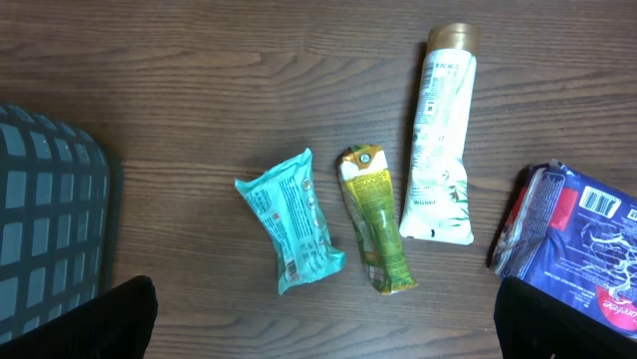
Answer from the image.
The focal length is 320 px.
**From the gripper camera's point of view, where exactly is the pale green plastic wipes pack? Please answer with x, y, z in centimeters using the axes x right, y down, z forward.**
(-3.9, 1.4, 31.9)

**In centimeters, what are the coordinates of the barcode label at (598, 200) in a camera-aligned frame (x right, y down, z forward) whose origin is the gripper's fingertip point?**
(24.5, -1.6, 18.5)

